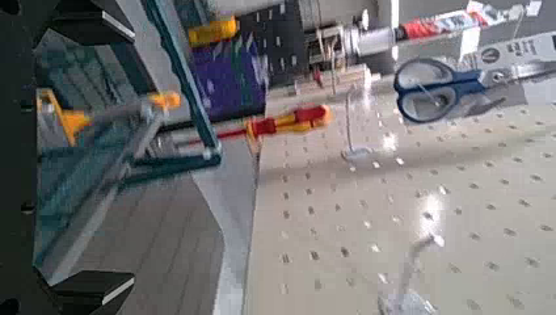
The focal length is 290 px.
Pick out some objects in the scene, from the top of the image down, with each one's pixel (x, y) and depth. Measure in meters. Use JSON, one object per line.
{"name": "red white tube", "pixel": [484, 16], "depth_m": 0.420}
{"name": "yellow cylindrical object", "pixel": [217, 30], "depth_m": 2.724}
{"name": "purple box", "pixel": [231, 79], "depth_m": 2.600}
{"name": "blue-handled scissors", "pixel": [428, 89], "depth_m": 0.303}
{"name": "white pegboard hook", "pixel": [352, 154], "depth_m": 0.381}
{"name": "white pegboard", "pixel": [332, 235], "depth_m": 0.289}

